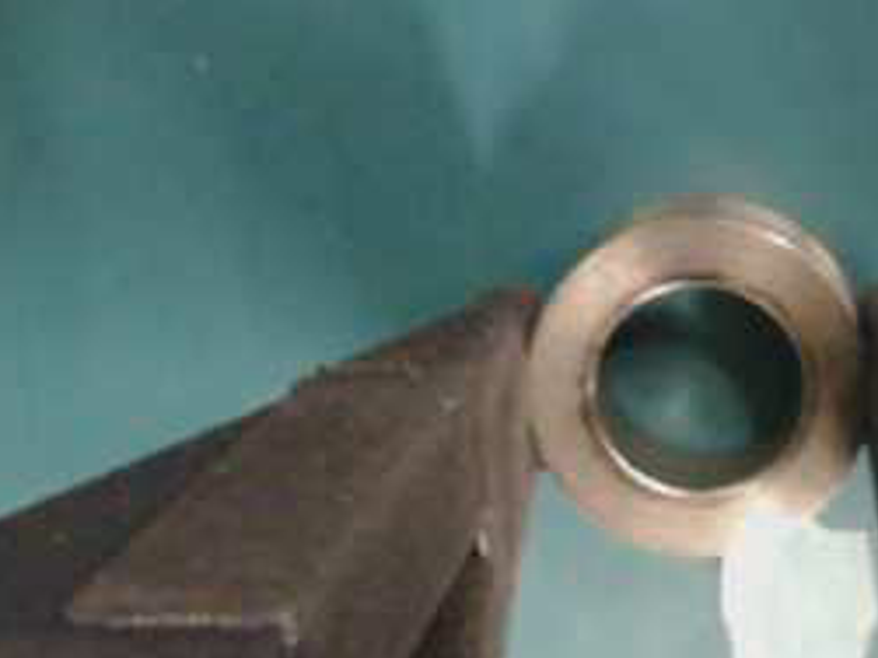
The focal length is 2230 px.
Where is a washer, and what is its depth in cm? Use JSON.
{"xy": [701, 372], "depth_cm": 15.6}
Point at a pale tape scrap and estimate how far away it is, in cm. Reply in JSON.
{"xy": [795, 617], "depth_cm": 16.0}
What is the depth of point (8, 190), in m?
0.153
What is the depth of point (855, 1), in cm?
14.8
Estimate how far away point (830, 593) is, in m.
0.159
